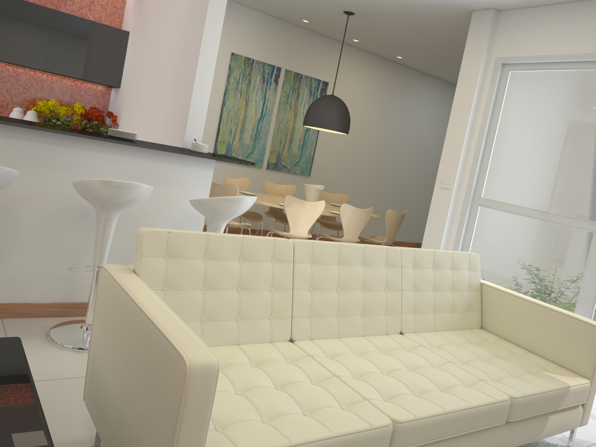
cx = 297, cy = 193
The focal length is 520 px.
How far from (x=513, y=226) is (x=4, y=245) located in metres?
4.29

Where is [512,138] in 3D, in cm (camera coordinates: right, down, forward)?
(212, -54, 510)

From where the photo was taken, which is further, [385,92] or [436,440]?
[385,92]

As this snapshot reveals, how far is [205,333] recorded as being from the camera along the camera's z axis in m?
2.26

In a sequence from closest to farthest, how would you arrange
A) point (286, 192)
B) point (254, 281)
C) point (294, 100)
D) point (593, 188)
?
1. point (254, 281)
2. point (593, 188)
3. point (286, 192)
4. point (294, 100)

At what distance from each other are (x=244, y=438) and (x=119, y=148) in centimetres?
231

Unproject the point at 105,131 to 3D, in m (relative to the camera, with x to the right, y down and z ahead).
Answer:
(-2.21, -0.71, 5.91)

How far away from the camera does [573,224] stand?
14.8ft

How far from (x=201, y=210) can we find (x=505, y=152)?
327cm

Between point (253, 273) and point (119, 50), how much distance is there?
4.44 meters

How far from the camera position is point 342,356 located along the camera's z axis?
2.48 meters

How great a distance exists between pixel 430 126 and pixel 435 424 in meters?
8.06

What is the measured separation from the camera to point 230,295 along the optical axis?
2.35 meters

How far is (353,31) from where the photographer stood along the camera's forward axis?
24.1 ft

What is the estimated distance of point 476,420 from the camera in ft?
7.34

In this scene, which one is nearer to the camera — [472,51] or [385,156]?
[472,51]

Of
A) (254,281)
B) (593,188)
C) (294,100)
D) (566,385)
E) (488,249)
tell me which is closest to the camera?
(254,281)

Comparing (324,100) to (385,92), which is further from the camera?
(385,92)

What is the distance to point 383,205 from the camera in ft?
30.4

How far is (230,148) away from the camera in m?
7.32

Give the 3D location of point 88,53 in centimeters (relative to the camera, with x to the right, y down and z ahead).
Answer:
(-234, -156, 575)

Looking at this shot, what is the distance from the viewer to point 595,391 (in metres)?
2.91

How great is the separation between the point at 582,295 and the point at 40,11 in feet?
19.5
